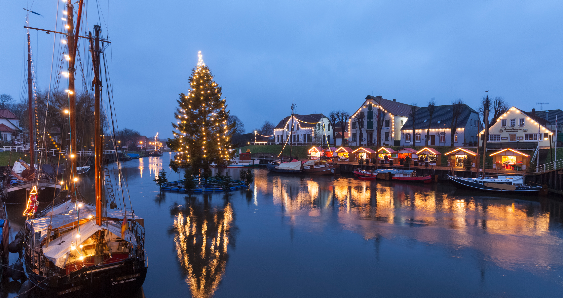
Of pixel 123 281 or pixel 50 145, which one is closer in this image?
pixel 123 281

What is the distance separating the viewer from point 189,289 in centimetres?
911

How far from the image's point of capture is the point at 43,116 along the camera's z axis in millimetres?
32594

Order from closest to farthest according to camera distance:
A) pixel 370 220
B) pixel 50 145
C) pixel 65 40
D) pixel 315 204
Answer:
pixel 65 40
pixel 370 220
pixel 315 204
pixel 50 145

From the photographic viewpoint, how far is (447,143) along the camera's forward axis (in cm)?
4778

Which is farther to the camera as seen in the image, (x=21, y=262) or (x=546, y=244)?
(x=546, y=244)

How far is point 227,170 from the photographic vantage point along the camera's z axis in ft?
170

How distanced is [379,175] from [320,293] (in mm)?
30184

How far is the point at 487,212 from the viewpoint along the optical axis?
19.6 metres

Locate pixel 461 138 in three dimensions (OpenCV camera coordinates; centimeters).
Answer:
(2872, -172, 4606)

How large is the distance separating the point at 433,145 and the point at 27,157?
60.7 meters

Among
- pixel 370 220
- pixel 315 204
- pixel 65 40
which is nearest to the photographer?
pixel 65 40

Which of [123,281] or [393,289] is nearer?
[123,281]

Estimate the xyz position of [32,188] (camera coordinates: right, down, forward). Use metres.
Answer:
(-14.87, 2.35, 17.23)

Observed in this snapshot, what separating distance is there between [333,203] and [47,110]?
18340mm

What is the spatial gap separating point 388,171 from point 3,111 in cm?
6842

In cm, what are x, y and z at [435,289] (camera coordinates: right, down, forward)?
(500, 455, 940)

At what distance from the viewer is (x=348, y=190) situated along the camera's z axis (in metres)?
28.8

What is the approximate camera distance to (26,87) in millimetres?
20953

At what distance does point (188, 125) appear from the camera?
25031 mm

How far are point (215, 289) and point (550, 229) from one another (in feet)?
59.7

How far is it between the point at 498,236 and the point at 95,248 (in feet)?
57.3

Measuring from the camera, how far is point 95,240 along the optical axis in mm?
8531
